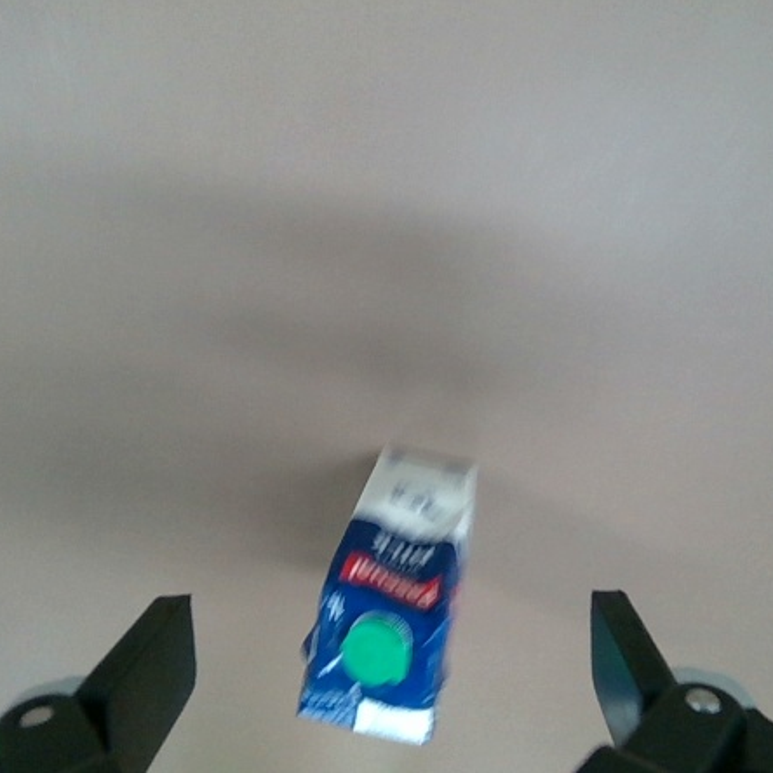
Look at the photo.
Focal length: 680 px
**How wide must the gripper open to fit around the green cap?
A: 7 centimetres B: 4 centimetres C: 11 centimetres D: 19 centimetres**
B

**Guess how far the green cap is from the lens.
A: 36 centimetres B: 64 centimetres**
A

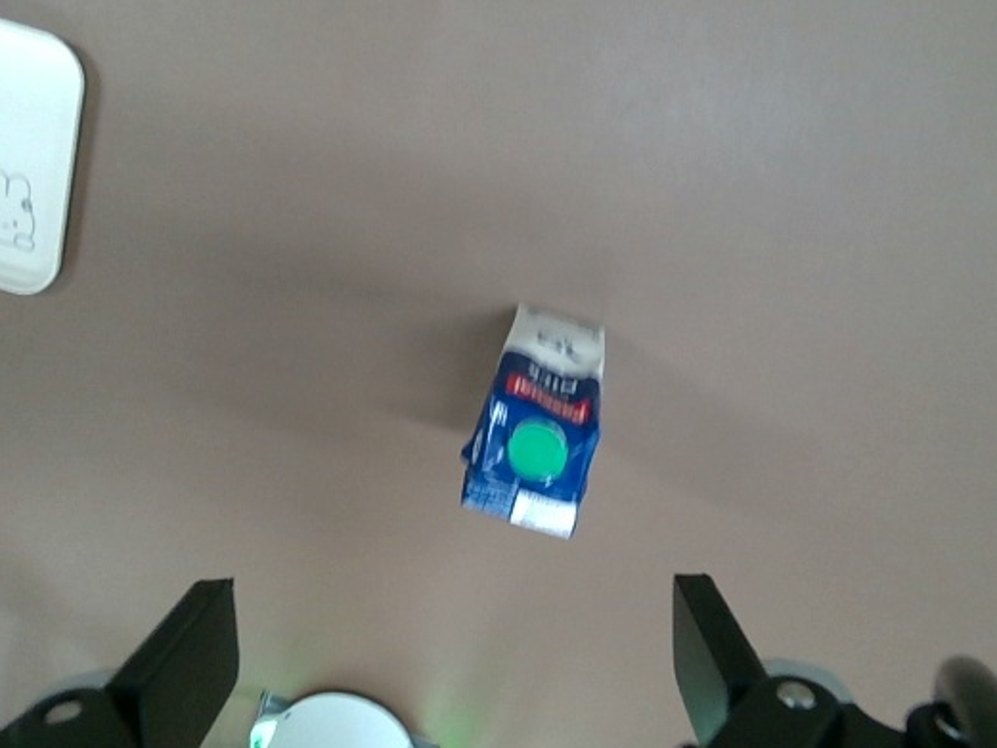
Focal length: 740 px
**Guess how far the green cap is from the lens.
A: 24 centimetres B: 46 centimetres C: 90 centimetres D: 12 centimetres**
B

